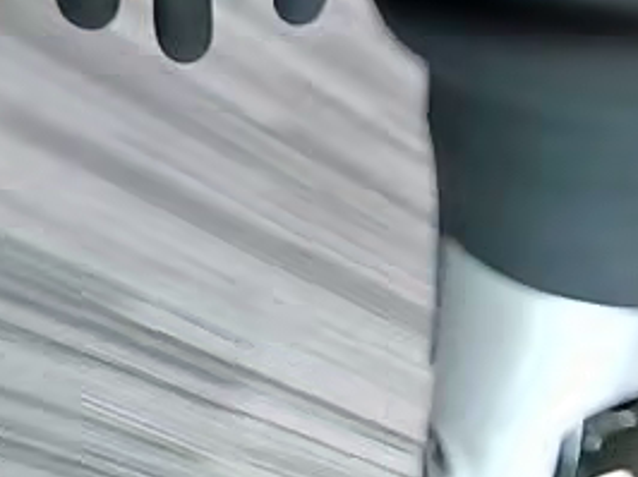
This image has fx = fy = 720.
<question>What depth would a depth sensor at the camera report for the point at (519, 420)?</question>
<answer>79mm</answer>
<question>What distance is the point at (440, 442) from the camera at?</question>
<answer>89mm</answer>
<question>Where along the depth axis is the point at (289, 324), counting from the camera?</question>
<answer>695mm</answer>
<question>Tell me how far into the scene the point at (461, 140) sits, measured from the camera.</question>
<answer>68mm</answer>
